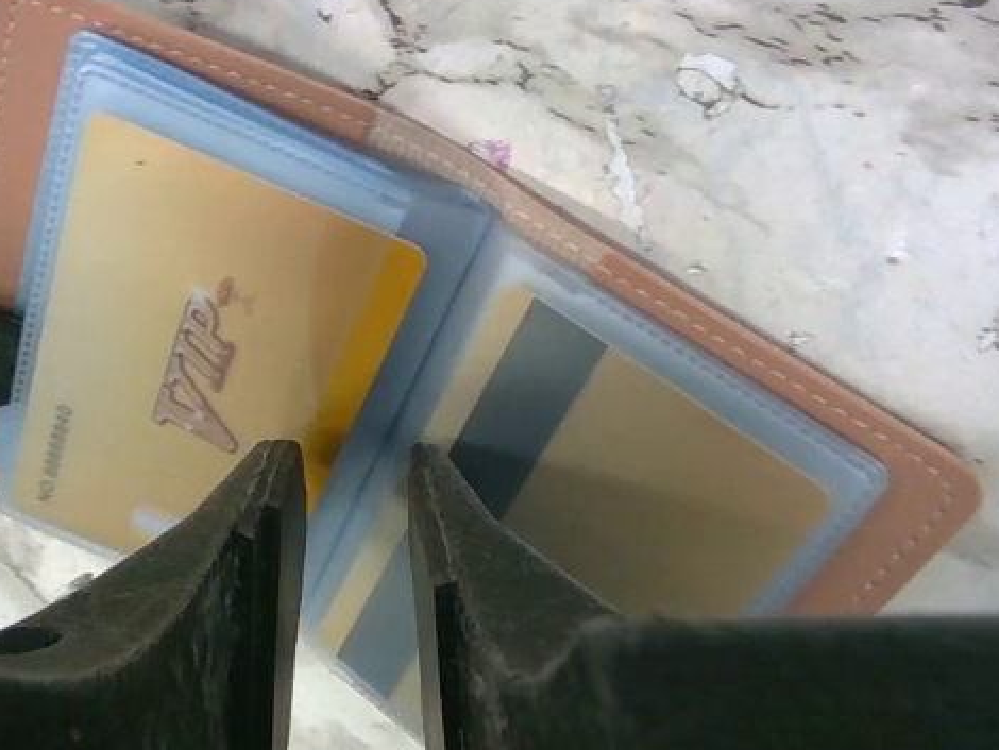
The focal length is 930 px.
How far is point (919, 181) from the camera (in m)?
0.115
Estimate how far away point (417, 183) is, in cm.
13.4
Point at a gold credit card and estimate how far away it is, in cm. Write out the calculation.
Position in the image: (226, 294)
Endpoints: (47, 305), (346, 433)
Span in pixels = √((346 - 47)² + (433 - 305)²) = 325 px
Physical span ≈ 5.4 cm
Distance = focal length × physical span / span in pixels = 930 × 5.4 / 325 = 15.5 cm
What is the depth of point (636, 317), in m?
0.132
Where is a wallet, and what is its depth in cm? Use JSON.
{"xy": [283, 273], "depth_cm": 14.1}
